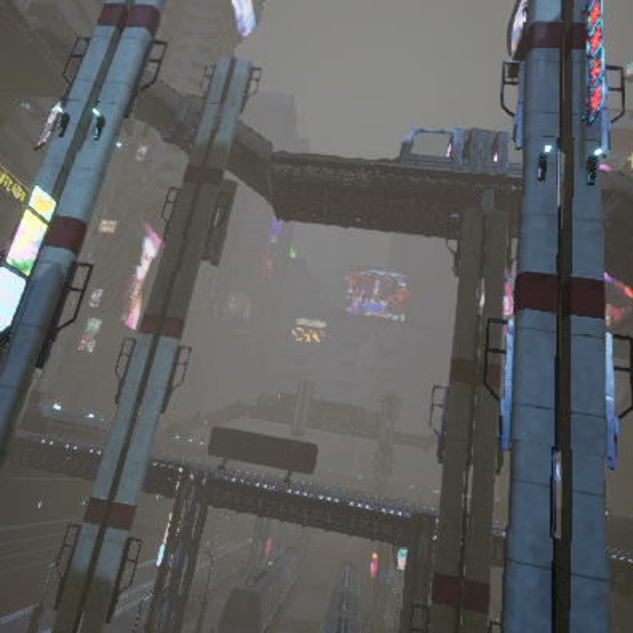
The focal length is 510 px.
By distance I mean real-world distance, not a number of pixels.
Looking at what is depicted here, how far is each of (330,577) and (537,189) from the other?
77563 mm

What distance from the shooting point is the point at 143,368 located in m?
25.3

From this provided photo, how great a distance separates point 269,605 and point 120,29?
41887 mm

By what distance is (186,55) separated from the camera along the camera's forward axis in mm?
75933

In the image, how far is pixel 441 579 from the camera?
21.6 meters

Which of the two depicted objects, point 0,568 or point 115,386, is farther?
point 115,386

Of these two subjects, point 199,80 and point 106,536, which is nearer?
point 106,536

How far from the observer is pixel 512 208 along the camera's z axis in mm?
29565

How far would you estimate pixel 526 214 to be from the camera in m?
14.8

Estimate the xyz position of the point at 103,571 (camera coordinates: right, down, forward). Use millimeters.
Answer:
(-9435, 11134, 22696)

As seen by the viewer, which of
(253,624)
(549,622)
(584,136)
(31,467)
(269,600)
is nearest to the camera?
(549,622)

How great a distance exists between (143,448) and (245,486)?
814 centimetres

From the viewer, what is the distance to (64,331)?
58.0 m

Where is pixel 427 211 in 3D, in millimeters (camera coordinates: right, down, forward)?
(6398, -6183, 29805)

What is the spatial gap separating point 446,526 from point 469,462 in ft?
9.51

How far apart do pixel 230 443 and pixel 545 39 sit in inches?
1194

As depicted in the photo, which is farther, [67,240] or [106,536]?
[106,536]

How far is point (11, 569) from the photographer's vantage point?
3554 centimetres

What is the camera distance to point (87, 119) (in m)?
17.4

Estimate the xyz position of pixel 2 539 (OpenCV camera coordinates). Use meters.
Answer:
(-20.97, 14.74, 33.93)

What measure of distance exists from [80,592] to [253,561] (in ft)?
131

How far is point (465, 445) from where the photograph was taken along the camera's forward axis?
23054 mm

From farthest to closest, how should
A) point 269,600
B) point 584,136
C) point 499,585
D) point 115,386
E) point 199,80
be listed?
point 199,80, point 115,386, point 499,585, point 269,600, point 584,136
